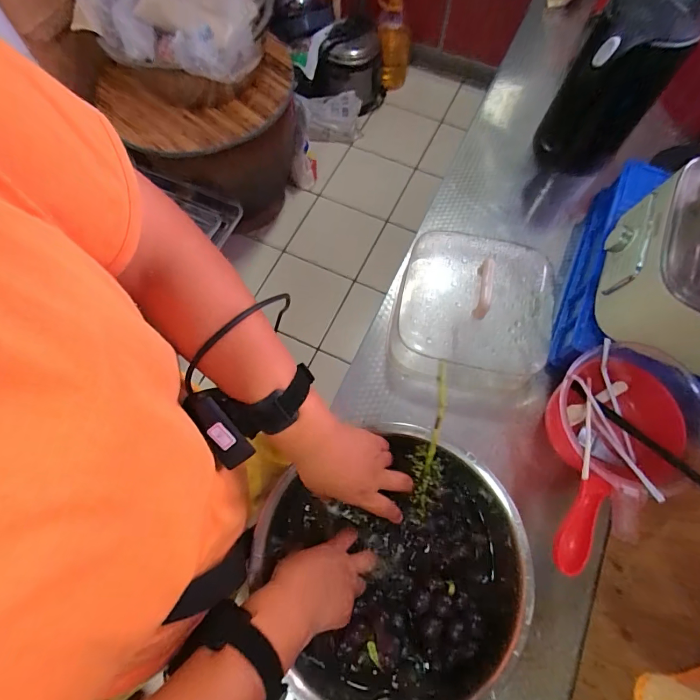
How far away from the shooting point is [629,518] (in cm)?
42.5

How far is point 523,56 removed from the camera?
0.950m

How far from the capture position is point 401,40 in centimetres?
189.9

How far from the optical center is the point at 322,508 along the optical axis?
495 mm

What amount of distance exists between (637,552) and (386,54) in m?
2.239

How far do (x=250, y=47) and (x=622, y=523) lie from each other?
1.182 metres

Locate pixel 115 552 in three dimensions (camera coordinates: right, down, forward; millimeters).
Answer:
(-124, 107, 216)

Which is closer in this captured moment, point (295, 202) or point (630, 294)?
point (630, 294)

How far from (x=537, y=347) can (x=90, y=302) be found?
1.645 ft

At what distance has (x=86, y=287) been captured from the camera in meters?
0.200

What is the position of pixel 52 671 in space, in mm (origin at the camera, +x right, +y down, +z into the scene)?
(-137, 148, 188)

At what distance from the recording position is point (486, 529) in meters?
0.481

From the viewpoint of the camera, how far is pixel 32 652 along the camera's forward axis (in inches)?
6.90

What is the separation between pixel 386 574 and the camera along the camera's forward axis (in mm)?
467

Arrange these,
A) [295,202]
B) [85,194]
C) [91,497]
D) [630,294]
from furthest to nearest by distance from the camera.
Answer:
[295,202]
[630,294]
[85,194]
[91,497]

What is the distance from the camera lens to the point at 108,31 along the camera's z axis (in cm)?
99.3

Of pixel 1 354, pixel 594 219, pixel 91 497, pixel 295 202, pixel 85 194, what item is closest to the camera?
pixel 1 354

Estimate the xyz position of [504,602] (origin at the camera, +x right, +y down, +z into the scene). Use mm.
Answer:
(172, 282, 454)

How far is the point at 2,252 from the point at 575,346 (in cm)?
59.3

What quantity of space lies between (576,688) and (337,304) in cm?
130.4

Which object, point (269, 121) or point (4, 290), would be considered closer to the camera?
point (4, 290)

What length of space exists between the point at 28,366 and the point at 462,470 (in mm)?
433

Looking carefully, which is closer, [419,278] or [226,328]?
[226,328]
